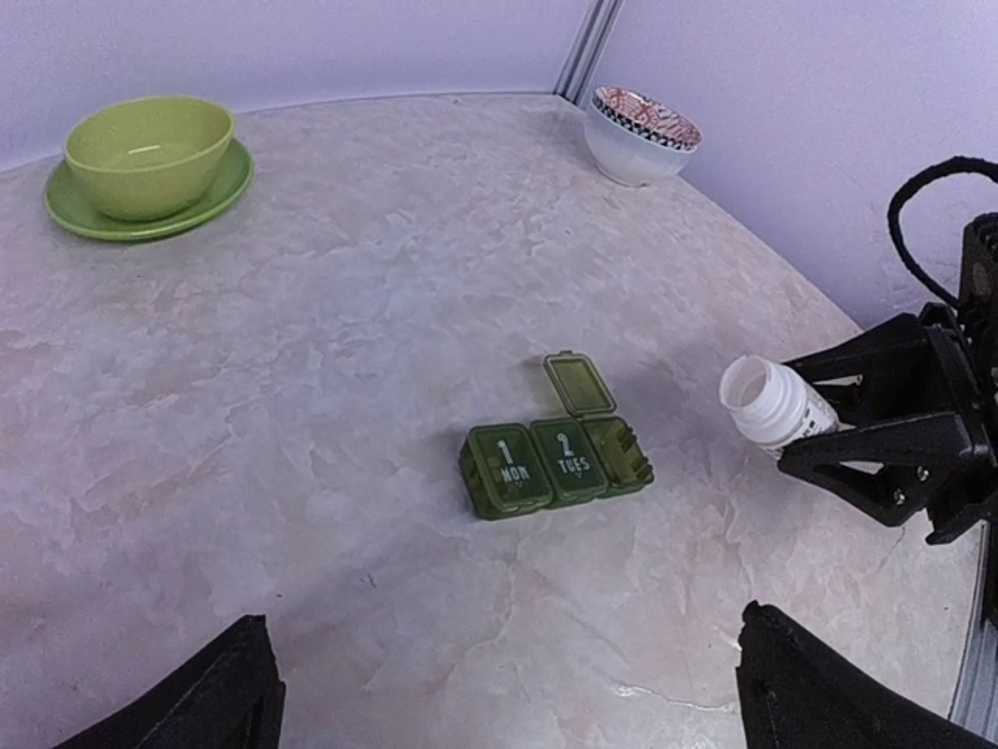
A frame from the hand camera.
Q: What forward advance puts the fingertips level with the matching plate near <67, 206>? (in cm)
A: Around 22.3 cm forward.
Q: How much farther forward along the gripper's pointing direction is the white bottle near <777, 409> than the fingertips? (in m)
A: About 0.102 m along the axis.
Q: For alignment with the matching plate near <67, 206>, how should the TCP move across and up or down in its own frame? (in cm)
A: Move the gripper 27.6 cm to the left and 6.8 cm up.
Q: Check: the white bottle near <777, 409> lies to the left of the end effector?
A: nope
